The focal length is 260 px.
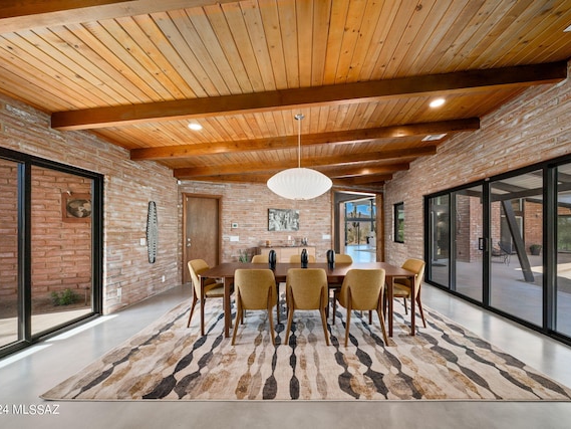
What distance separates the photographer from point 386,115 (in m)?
3.45

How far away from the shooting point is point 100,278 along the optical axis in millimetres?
4046

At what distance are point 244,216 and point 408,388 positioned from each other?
18.3 feet

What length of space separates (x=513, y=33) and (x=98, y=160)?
16.0 feet

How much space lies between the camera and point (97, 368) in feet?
7.98

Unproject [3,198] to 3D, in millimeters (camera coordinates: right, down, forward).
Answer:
(-4307, -247, 4182)

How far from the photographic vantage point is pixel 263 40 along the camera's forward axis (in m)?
2.00

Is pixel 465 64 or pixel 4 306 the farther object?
pixel 4 306

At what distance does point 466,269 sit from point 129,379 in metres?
7.04

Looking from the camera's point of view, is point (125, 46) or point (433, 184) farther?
point (433, 184)

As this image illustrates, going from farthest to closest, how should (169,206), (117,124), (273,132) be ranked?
1. (169,206)
2. (273,132)
3. (117,124)

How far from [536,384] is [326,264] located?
2.35m

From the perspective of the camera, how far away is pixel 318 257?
24.6ft

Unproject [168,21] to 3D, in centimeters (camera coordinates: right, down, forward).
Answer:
(-79, -130, 181)

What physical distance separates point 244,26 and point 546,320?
13.9 ft

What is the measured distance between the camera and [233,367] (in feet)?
7.91

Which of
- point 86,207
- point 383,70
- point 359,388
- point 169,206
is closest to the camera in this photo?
point 359,388

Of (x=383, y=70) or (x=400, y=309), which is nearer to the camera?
(x=383, y=70)

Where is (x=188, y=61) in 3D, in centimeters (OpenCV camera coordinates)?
(-81, -129, 225)

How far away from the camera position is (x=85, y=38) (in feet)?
6.40

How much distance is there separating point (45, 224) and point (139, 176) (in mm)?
1634

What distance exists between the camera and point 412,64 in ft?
7.77

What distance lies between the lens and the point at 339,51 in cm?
214
